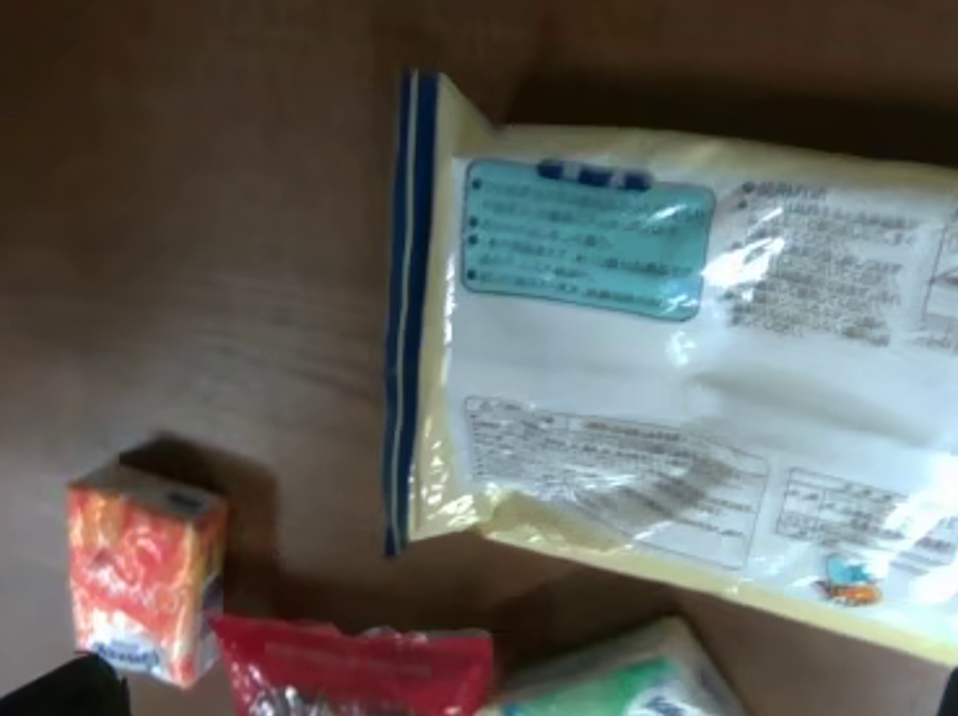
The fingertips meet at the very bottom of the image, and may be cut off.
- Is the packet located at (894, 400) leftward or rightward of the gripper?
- Right
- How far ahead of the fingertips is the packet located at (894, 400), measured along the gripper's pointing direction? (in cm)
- About 10.4 centimetres
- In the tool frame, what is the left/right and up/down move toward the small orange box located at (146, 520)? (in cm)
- 13.4 centimetres left, 8.9 centimetres down
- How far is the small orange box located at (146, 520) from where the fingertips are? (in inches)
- About 9.4 inches
